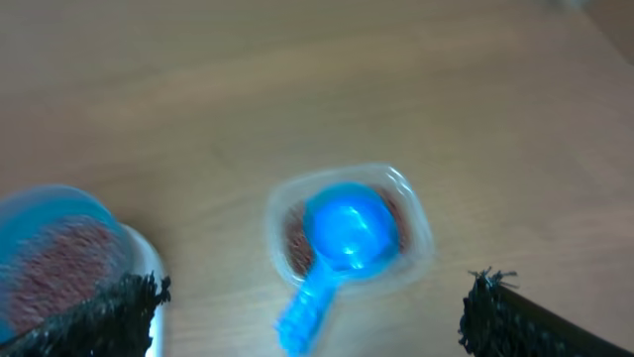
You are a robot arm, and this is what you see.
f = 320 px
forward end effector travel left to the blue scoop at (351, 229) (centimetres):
23.9
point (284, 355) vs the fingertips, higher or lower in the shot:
lower
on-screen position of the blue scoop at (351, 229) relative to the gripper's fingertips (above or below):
above
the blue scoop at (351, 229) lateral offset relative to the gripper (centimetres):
right: 4.1
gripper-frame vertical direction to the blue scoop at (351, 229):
down
